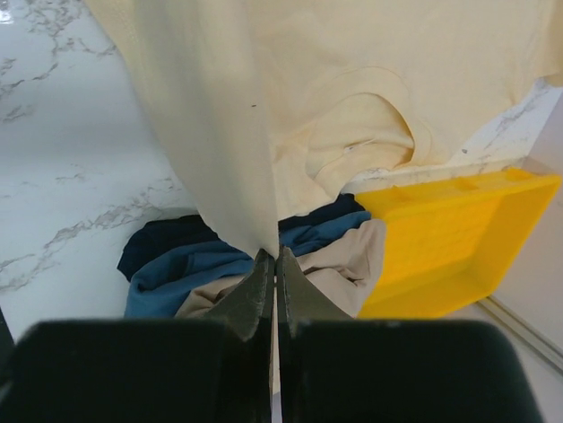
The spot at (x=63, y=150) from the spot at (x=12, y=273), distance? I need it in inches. Around 4.4 inches
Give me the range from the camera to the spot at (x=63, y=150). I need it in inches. Around 9.5 inches
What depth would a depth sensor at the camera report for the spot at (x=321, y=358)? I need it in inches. Around 1.4 inches
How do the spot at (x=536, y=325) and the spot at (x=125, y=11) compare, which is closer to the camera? The spot at (x=125, y=11)
